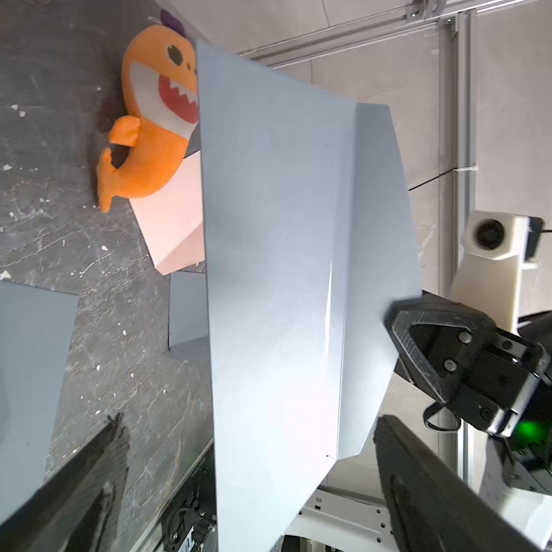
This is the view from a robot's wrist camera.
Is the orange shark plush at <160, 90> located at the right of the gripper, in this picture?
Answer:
No.
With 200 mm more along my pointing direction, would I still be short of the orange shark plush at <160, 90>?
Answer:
Yes.
